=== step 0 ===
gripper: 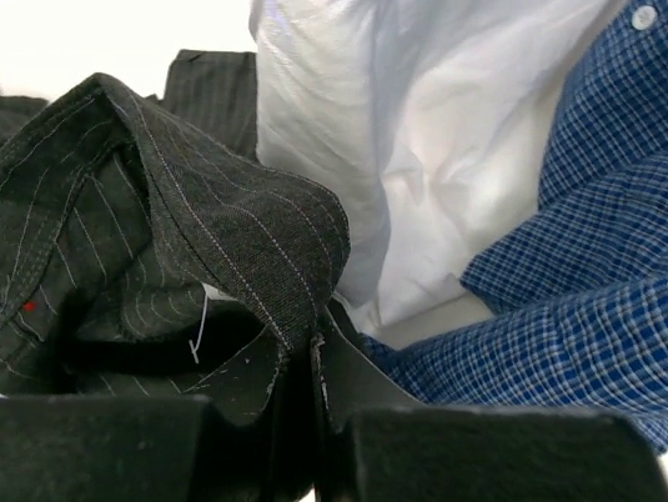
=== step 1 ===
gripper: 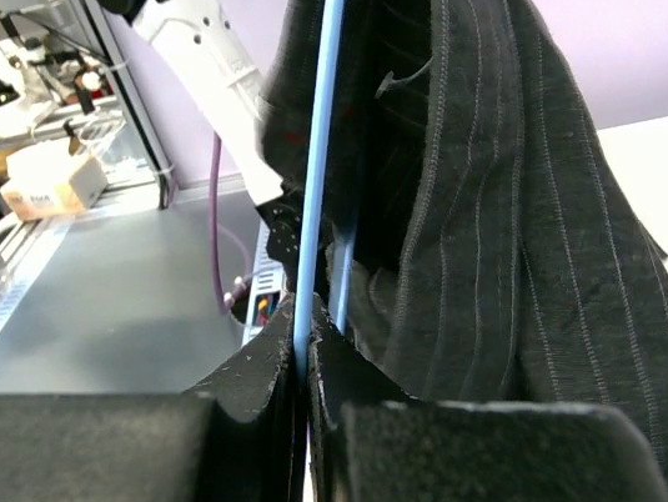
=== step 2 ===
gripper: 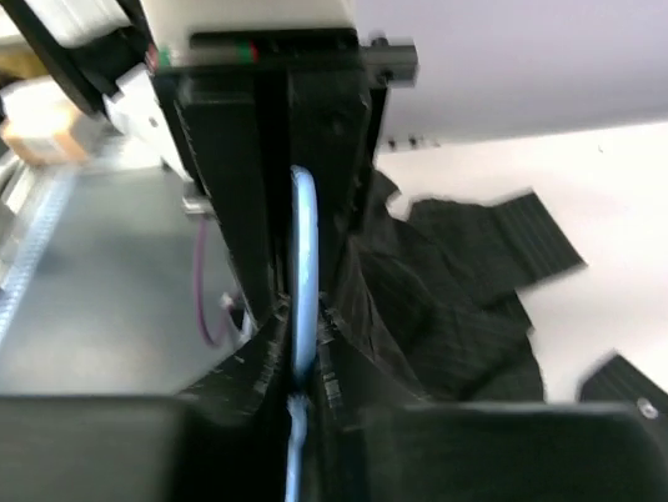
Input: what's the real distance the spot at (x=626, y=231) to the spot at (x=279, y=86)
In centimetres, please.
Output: I'd say 52.4cm.
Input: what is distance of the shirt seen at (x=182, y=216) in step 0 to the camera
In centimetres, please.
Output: That's 11.6cm.
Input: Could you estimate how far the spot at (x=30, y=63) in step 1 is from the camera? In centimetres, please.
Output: Its depth is about 116.4cm.
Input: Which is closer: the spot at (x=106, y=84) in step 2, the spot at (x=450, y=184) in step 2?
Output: The nearer one is the spot at (x=106, y=84) in step 2.
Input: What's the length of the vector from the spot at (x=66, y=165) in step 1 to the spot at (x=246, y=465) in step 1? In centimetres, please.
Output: approx 89.9cm
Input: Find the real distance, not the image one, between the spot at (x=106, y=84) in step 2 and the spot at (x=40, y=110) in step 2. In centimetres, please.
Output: They're about 45.2cm apart.
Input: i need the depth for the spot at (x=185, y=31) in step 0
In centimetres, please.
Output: Approximately 51.8cm.
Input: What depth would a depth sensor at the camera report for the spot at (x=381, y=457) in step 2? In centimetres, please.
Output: I'd say 3.2cm.
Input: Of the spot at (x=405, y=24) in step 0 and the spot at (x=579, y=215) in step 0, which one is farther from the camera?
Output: The spot at (x=579, y=215) in step 0 is further away.
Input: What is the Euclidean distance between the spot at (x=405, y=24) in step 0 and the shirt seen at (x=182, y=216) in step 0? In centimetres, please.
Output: About 19.0cm, straight-line.
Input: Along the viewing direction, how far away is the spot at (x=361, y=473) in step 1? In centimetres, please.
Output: That's 3.4cm.
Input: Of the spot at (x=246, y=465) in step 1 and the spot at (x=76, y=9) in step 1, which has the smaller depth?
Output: Pretty sure it's the spot at (x=246, y=465) in step 1.
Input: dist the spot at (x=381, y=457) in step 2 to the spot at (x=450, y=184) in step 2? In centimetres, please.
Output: Straight line: 61.8cm.
